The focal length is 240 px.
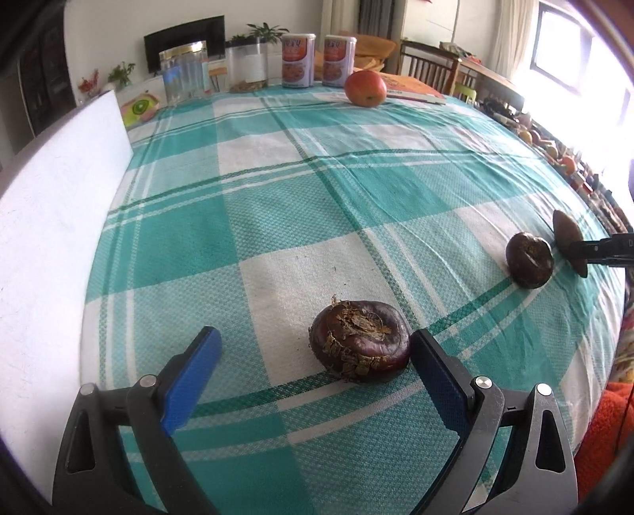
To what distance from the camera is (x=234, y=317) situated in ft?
0.398

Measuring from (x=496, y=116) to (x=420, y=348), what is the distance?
0.945 meters

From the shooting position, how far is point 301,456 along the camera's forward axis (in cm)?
8.2

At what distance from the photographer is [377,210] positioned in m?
0.175

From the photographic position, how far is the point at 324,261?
0.145 meters

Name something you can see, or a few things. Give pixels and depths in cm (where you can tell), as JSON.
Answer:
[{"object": "white board", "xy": [60, 206]}, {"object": "red apple", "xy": [365, 88], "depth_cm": 29.8}, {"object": "dark flaky water chestnut", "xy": [359, 341]}]

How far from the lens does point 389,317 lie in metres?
0.104

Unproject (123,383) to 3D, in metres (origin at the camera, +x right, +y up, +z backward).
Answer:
(-0.103, -0.066, -0.090)

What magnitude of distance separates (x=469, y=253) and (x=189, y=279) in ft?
0.633

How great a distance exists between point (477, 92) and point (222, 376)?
3.639 metres

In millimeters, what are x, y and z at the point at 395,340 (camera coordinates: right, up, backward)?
(35, -34, -97)

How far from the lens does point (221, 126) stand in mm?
267

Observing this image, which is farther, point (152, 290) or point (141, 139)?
point (141, 139)

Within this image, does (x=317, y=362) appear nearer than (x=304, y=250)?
Yes

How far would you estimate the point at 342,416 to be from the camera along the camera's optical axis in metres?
0.094

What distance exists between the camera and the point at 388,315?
105mm

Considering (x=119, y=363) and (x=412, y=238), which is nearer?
(x=119, y=363)

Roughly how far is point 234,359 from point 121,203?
19.1cm
